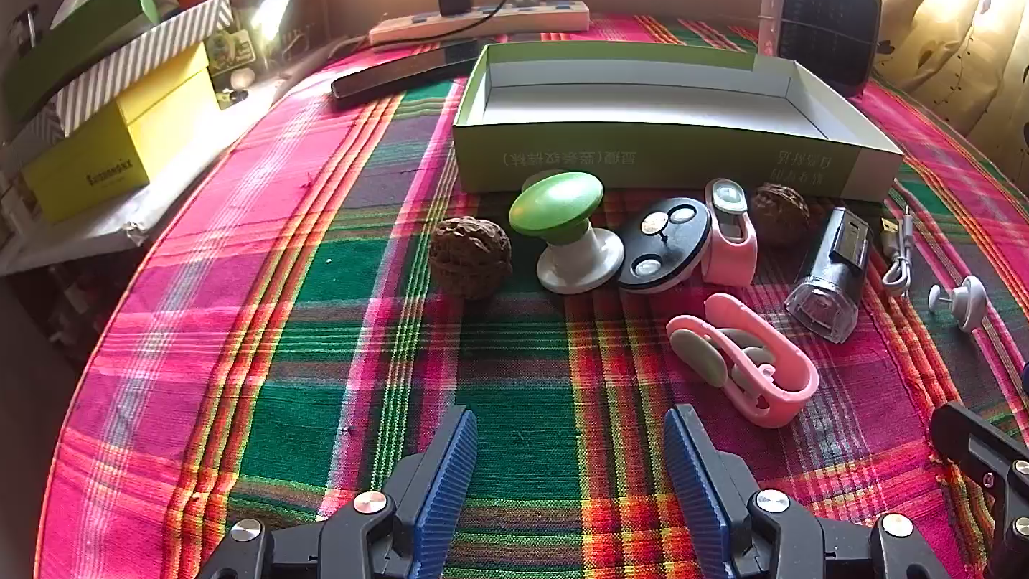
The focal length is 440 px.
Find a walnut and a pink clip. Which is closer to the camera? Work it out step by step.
Walnut: at (471, 256), depth ≈ 14.3 cm
Pink clip: at (749, 359), depth ≈ 12.1 cm
Compare the depths: 12.1 < 14.3
Closer to the camera: pink clip
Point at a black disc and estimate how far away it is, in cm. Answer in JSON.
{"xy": [664, 244], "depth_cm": 15.3}
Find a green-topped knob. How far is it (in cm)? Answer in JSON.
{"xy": [562, 229], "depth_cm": 13.7}
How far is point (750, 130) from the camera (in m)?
0.179
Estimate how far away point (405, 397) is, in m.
0.132
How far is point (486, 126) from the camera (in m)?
0.174
